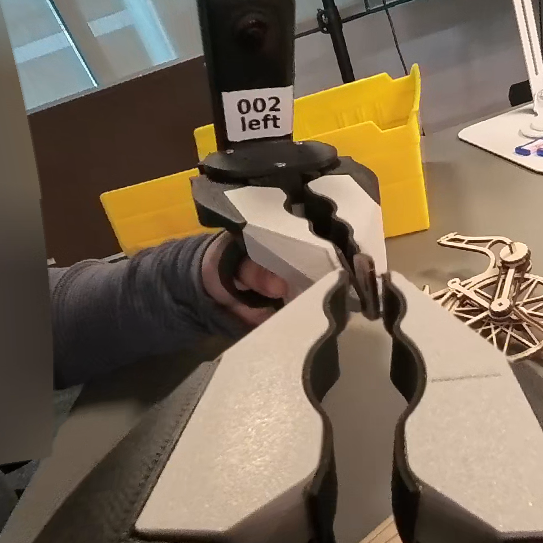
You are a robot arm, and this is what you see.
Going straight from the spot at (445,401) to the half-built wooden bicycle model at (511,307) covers seventeen centimetres.
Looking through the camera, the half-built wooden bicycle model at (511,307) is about twenty-two centimetres away.
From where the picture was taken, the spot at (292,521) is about seven centimetres away.
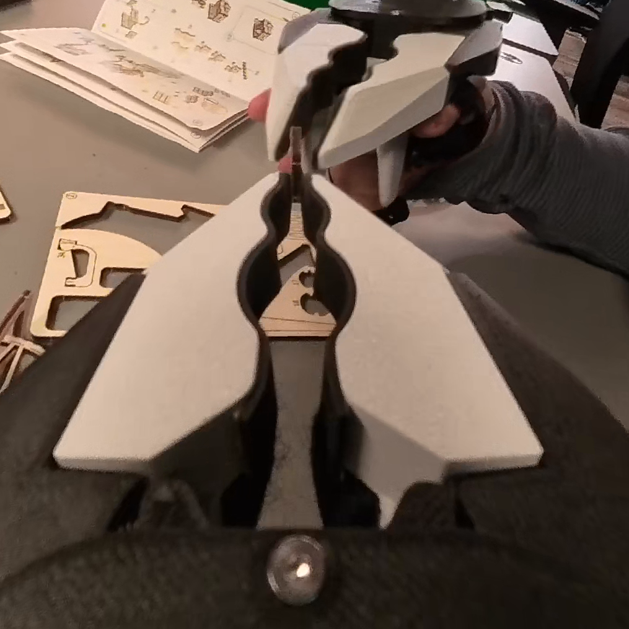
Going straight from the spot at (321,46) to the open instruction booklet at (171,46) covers twenty-five centimetres.
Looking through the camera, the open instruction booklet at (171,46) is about thirty-seven centimetres away.
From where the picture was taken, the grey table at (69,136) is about twenty-eight centimetres away.
